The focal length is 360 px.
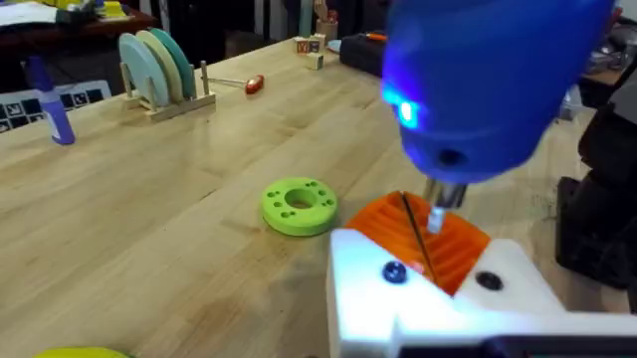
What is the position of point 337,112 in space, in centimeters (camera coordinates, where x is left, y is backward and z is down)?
(-4.1, -66.7, -12.9)

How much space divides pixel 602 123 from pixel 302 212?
12.46 inches

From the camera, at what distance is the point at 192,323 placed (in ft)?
1.00

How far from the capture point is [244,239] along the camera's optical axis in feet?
1.27

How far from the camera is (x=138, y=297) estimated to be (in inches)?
12.56

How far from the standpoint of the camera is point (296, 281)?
349 mm

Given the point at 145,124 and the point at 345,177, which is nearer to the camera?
the point at 345,177

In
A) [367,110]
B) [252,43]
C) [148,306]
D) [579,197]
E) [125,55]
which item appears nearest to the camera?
[148,306]

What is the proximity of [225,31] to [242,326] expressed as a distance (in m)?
2.91

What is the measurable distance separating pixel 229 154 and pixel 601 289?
471mm

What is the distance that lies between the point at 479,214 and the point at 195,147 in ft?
1.31

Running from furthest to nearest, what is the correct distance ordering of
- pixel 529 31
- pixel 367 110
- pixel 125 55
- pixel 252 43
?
1. pixel 252 43
2. pixel 367 110
3. pixel 125 55
4. pixel 529 31

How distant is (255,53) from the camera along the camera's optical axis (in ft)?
2.95

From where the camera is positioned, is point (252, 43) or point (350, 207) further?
point (252, 43)

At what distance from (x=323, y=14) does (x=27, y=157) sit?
0.76 metres

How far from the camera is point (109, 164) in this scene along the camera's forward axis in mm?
472

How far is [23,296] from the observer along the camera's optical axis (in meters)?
0.31

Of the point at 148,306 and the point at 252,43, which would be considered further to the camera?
the point at 252,43

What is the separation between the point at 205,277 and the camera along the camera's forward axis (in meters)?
0.34

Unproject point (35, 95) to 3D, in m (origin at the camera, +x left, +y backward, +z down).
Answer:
(1.022, -1.320, -0.317)

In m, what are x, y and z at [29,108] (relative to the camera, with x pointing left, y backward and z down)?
(1.033, -1.307, -0.267)

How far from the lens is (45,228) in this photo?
0.38m
